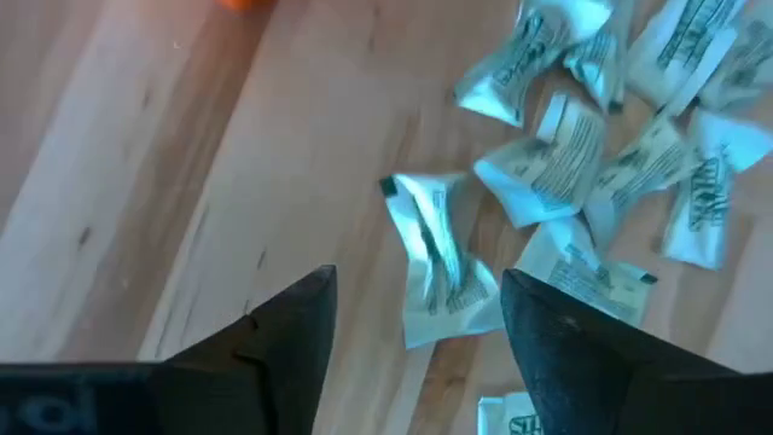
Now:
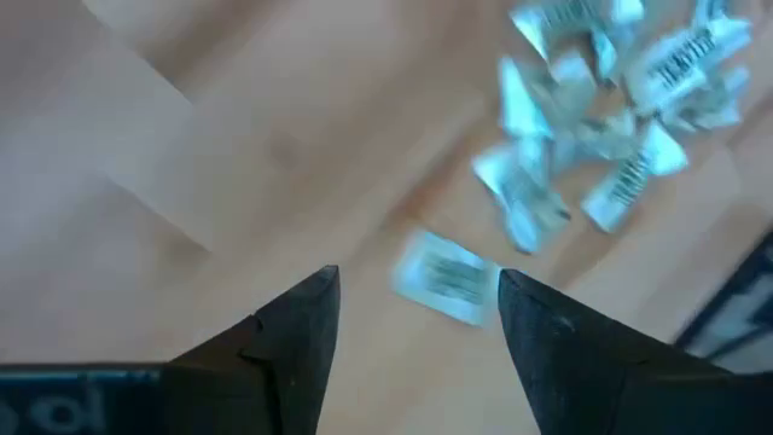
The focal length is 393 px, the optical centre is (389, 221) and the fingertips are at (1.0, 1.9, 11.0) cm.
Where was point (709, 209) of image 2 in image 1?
out of view
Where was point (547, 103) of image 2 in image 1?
[549, 173]
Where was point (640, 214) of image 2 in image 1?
[750, 223]
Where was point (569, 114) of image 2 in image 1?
[583, 170]
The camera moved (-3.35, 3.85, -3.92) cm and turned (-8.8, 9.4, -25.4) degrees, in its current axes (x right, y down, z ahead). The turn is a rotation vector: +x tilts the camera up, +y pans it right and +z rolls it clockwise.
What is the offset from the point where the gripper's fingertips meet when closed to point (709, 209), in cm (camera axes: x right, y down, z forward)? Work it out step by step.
Same point in image 1: out of view, so can't triangulate
Depth ≈ 25.4 cm
Right of the camera ≈ 21.0 cm
Down from the camera ≈ -0.8 cm
Offset = (right, down, depth) - fingertips = (21.0, -0.8, 25.4) - (1.0, 1.9, 11.0) = (20.0, -2.7, 14.4) cm
Between the fingers? no
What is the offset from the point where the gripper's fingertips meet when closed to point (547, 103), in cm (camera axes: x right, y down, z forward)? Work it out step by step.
Same point in image 1: (549, 173)
Lens distortion: small
With the camera's turn undone = (549, 173) rotated by (8.8, -9.4, 25.4) degrees = (499, 174)
Disparity in y = 174 - 103 = 71 px
Pixels from centre = 174 - 221 = -47 px
Depth = (focal length * move down - pixels from centre * move ahead) / disparity = (393 * 3.85 - (-47) * (-3.92)) / 71 = (1513.05 - 184.24) / 71 = 1328.81 / 71 = 18.7 cm
Right of the camera = (x - centre x) * depth / focal length = (547 - 389) * 18.7 / 393 = 7.5 cm
Down from the camera = (y - centre y) * depth / focal length = (103 - 221) * 18.7 / 393 = -5.6 cm
Offset = (right, down, depth) - fingertips = (7.5, -5.6, 18.7) - (1.0, 1.9, 11.0) = (6.5, -7.5, 7.7) cm
Between the fingers? no
